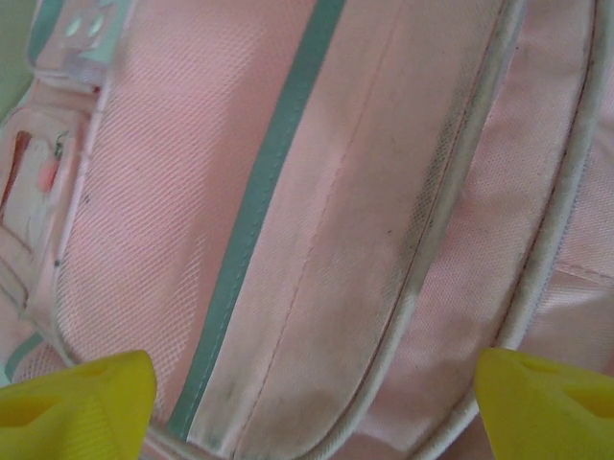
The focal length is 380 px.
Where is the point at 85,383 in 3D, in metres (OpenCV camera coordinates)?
(-0.044, 0.031, 0.074)

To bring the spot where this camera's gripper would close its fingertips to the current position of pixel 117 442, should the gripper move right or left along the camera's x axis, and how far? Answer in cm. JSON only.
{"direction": "left", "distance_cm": 4.2}

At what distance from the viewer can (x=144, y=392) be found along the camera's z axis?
0.090 meters

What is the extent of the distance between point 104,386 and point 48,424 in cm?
1.3

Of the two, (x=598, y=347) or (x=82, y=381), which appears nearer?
(x=82, y=381)

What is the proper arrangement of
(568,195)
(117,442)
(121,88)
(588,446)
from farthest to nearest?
1. (121,88)
2. (568,195)
3. (117,442)
4. (588,446)

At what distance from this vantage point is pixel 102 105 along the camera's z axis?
0.543 feet

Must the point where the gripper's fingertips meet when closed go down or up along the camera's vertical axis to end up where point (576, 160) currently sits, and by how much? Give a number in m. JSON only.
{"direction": "up", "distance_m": 0.054}

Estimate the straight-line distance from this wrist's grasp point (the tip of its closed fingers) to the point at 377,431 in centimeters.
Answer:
5.1

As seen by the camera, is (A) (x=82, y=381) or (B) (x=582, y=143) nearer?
(A) (x=82, y=381)

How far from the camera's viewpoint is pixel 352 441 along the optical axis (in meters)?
0.127

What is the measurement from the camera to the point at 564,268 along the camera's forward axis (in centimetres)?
11.7

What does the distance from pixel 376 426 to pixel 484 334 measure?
47 millimetres

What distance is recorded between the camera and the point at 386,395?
12.3 centimetres

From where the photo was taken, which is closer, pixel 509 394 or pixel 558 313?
pixel 509 394

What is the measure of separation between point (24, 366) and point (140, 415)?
8.09 inches

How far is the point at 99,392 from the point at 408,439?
0.310 ft

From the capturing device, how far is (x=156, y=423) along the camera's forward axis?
0.139 m

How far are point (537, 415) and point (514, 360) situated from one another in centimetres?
1.3

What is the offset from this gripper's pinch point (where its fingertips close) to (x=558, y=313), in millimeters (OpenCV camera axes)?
(78, -7, 26)

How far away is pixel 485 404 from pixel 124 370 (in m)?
0.083

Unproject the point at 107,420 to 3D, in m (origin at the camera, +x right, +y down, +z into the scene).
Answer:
(-0.040, 0.039, 0.075)

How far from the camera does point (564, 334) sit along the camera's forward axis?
11.8cm

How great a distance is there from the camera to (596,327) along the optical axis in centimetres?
11.5

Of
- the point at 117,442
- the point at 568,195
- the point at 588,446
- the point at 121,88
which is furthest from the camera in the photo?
the point at 121,88

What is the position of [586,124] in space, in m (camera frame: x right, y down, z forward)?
(0.081, -0.030, 0.108)

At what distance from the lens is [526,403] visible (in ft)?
0.239
